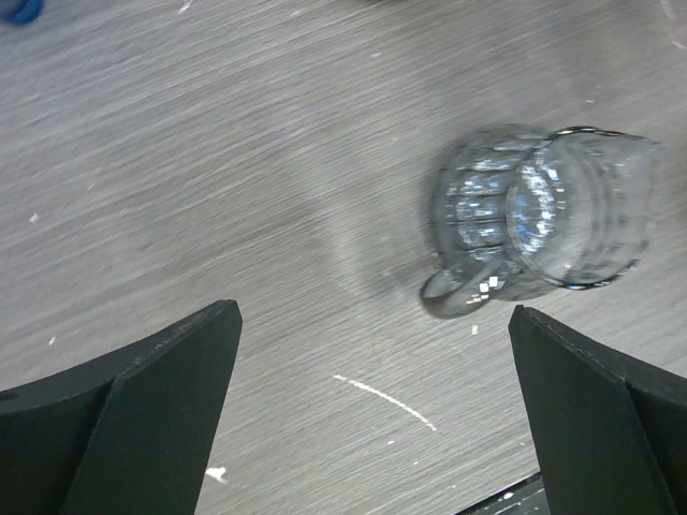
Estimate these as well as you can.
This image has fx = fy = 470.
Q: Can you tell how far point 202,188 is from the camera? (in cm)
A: Roughly 28.8 centimetres.
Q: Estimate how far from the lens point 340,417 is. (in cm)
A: 30.3 centimetres or so.
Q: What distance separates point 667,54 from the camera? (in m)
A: It's about 0.302 metres away.
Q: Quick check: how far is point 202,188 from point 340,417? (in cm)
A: My estimate is 16.9 centimetres.
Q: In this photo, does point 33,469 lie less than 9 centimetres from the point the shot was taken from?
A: yes
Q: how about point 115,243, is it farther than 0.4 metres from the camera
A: no
